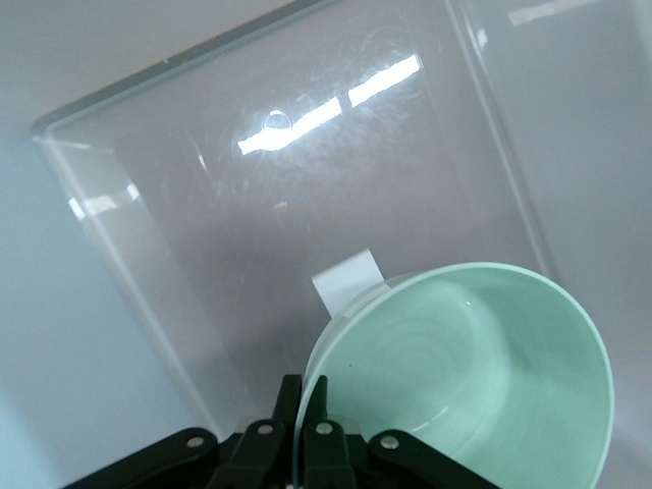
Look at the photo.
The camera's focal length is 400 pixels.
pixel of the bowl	column 479, row 378
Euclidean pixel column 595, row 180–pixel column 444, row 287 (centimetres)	11.6
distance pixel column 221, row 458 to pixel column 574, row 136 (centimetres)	22.3
